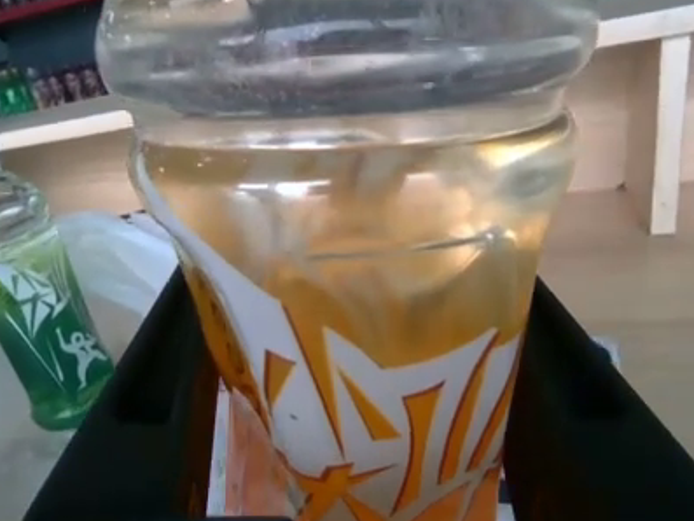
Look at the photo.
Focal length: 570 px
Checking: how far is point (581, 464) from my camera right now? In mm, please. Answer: 74
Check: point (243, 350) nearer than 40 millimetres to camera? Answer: Nope
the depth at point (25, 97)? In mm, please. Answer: 2135
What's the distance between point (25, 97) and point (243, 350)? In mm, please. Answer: 2484
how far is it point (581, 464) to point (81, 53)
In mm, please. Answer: 2480
